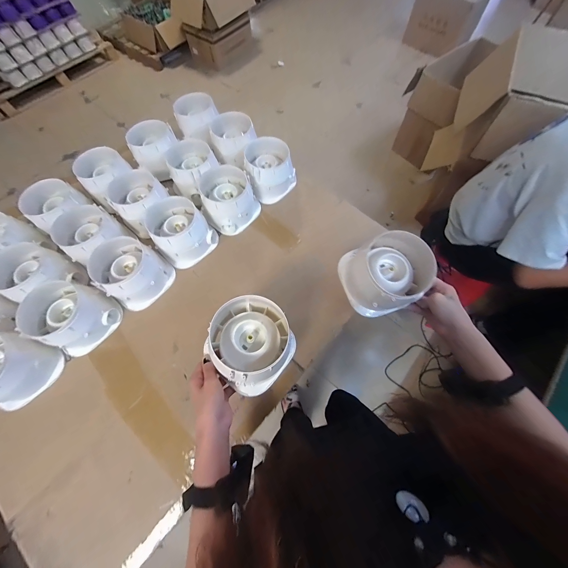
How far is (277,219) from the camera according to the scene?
64.2cm

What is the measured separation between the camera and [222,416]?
1.144ft

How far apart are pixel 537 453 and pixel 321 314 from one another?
0.401 meters

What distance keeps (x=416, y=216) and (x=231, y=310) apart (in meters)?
1.697

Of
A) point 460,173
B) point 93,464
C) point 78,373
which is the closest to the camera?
point 93,464

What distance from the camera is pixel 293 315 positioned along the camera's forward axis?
60.7cm

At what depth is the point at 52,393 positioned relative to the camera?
499 millimetres

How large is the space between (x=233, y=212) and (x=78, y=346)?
439 millimetres

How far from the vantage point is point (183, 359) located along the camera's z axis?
1.685ft

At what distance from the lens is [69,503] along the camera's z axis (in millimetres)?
424

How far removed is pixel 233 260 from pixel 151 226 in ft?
0.675

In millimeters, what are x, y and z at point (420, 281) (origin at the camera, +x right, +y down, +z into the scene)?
(250, -5, 447)

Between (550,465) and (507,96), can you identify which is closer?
(550,465)

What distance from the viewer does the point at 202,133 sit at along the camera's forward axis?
0.727 m

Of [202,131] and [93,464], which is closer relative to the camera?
[93,464]

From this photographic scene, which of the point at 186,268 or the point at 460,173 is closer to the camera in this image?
the point at 186,268

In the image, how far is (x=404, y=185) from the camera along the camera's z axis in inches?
75.10

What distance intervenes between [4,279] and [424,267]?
854 mm

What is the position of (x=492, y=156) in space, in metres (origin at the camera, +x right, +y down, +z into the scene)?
(0.903, -0.551, 1.053)

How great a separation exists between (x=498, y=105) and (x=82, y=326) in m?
1.573

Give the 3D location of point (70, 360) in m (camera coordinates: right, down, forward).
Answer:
(-0.461, 0.164, 0.524)

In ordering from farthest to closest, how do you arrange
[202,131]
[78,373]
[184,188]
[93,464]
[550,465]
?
[202,131], [184,188], [78,373], [93,464], [550,465]

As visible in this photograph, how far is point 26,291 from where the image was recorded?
0.510m
